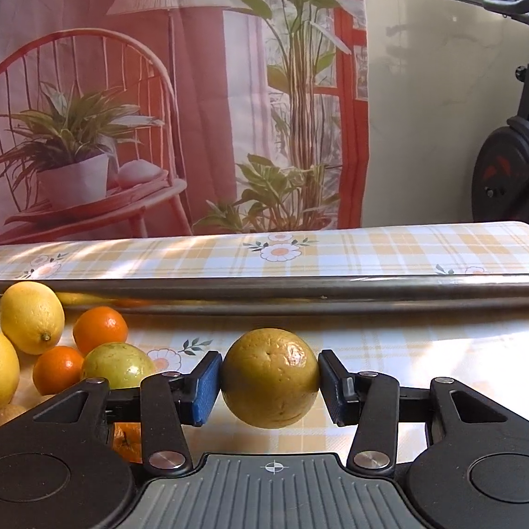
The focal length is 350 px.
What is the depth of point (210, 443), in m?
0.17
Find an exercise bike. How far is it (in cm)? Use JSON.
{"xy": [525, 179], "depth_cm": 75.4}
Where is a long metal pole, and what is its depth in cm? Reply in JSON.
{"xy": [308, 295], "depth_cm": 24.0}
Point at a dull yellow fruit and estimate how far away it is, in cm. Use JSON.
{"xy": [269, 377], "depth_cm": 12.3}
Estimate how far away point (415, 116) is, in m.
1.10
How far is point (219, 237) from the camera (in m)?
0.38
